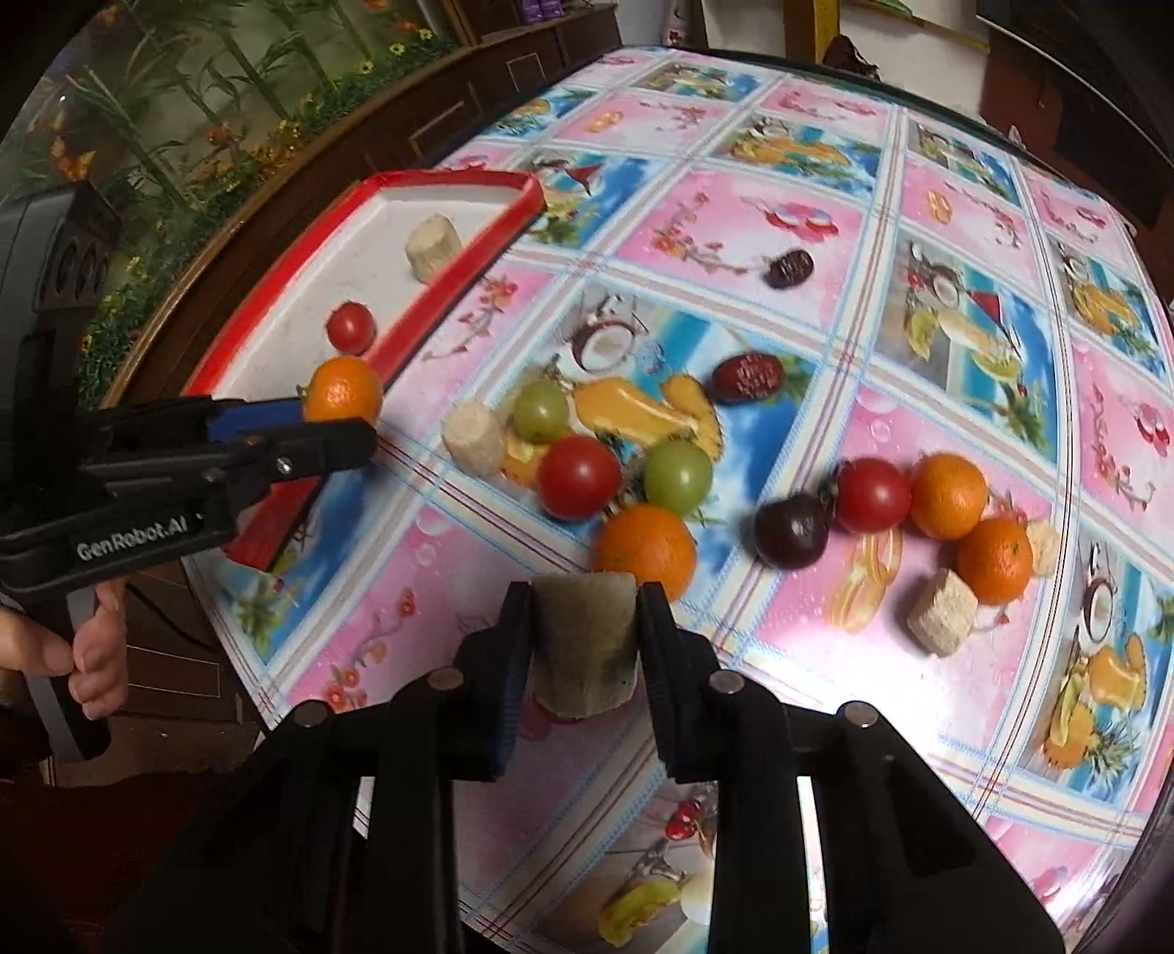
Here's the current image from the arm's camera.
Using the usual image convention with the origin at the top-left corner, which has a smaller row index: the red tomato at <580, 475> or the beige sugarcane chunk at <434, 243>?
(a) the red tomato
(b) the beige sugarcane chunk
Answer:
b
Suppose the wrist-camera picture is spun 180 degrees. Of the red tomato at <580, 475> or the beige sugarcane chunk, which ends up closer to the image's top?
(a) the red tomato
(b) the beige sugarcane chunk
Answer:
a
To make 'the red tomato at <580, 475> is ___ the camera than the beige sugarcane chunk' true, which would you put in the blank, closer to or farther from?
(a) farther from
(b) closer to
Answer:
b
